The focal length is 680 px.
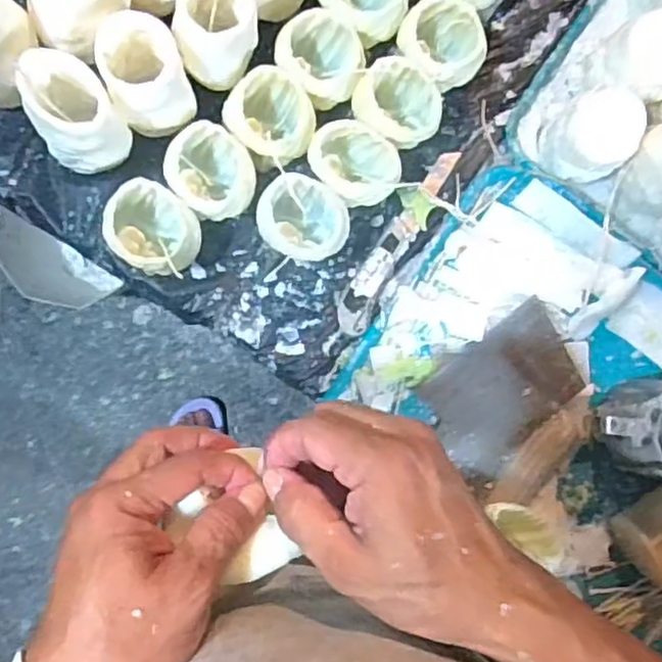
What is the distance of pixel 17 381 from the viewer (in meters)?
1.241

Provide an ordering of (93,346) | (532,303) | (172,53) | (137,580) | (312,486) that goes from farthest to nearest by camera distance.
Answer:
(93,346) → (532,303) → (172,53) → (312,486) → (137,580)

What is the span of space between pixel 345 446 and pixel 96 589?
118mm

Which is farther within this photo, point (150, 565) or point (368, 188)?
point (368, 188)

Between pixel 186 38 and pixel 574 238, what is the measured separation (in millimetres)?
390

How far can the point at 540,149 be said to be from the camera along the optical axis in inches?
25.88

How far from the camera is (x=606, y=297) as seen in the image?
63.5cm

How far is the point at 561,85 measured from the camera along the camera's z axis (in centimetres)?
66.1

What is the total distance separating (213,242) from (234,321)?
7.5cm

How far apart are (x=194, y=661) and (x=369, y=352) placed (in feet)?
1.200

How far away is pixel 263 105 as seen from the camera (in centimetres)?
61.1

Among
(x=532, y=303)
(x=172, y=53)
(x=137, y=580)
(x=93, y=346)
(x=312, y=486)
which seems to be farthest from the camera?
(x=93, y=346)

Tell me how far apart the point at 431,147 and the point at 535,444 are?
29.8 cm

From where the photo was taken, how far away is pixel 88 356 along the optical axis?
125.0cm

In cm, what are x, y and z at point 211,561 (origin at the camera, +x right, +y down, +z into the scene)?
(-5.2, 10.1, 29.9)

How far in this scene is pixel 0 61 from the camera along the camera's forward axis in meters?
0.528

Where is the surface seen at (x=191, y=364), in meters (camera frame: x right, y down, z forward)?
(-0.257, 0.061, 1.252)

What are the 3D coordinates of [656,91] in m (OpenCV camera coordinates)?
(0.285, -0.209, 0.594)

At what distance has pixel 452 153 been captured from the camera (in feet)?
2.155

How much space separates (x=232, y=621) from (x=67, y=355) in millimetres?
1030

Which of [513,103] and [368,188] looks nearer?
[368,188]

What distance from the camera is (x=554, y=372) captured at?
0.624 metres

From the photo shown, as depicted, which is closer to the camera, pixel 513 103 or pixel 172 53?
pixel 172 53
